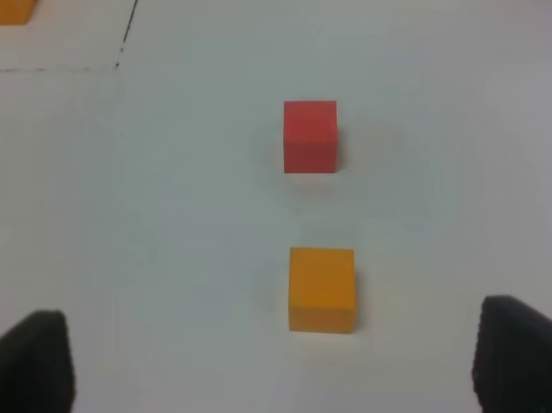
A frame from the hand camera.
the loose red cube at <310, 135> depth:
42 centimeters
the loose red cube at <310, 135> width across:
4 centimeters
